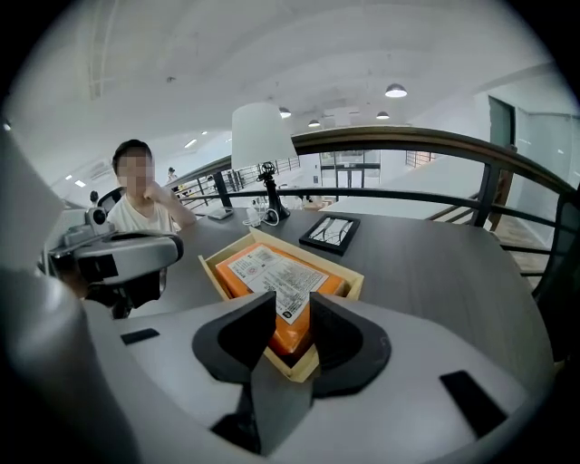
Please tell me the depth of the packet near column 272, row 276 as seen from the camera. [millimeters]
152 millimetres, roughly.
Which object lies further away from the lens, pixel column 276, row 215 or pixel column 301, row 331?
That's pixel column 276, row 215.
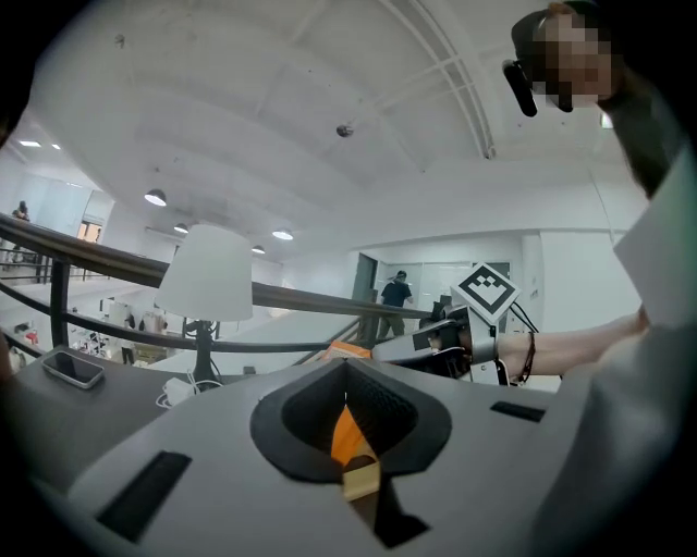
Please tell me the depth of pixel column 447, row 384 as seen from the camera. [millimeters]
61 millimetres, roughly.
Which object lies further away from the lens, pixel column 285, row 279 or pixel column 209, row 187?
That's pixel column 285, row 279.
